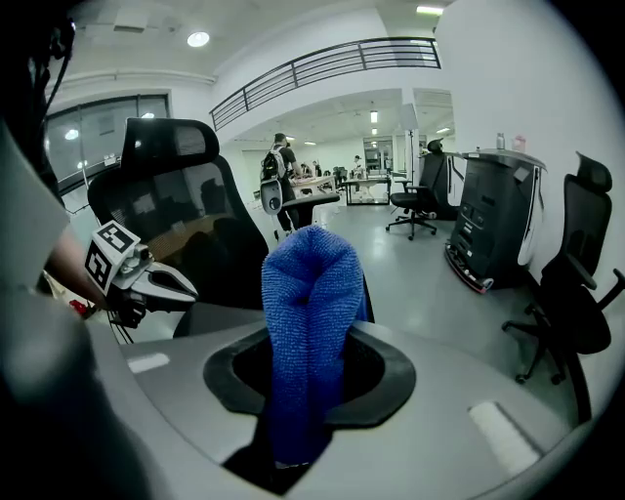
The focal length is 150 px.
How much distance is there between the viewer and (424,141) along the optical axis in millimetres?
4611

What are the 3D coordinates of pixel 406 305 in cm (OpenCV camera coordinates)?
(69.8, 45.0, 93.0)

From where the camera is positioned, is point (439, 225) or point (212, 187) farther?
point (439, 225)

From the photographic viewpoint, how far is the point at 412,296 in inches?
38.44

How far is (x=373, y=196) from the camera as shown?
337.5cm

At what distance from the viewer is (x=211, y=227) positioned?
1.425 ft

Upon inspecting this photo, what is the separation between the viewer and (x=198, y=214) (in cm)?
40.0

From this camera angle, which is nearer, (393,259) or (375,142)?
(393,259)

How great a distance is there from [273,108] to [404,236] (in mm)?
3917

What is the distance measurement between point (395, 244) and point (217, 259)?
175.8cm

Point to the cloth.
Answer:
(311, 283)

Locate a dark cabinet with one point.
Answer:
(489, 226)

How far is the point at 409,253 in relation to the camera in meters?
1.43

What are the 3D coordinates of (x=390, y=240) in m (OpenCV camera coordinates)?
(0.979, -0.041, 1.717)

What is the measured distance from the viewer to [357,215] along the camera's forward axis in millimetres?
2684

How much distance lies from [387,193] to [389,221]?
1.09 meters

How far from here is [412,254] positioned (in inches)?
55.04

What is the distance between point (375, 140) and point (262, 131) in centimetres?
471.4

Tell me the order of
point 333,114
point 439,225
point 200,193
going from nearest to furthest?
point 200,193 → point 439,225 → point 333,114
